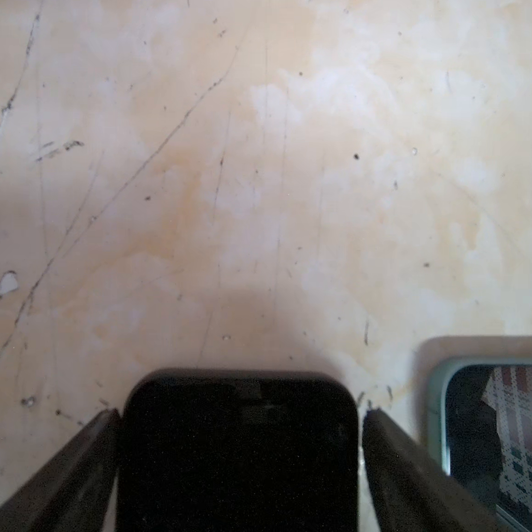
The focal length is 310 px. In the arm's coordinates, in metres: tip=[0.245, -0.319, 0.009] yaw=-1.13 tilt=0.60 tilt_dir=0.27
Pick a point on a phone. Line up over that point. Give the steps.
Phone: at (238, 457)
Spot straight below the gripper: (238, 432)
Gap right in the image ~ 0.000 m
Gap up in the image ~ -0.007 m
Image right, in the arm's axes = (cos(yaw), sin(yaw)) = (cos(-1.13), sin(-1.13)) = (0.427, -0.904)
Image up, in the arm's axes = (-sin(yaw), cos(yaw)) = (0.904, 0.427)
Move = gap right * image right + gap up * image up = 0.000 * (0.427, -0.904) + (-0.007) * (0.904, 0.427) = (-0.006, -0.003) m
New position = tip + move = (0.245, -0.319) + (-0.006, -0.003) = (0.239, -0.322) m
Distance to move = sqrt((-0.006)**2 + (-0.003)**2) = 0.007 m
Lined up to begin with (within 0.02 m)? 0.007 < 0.02, so yes
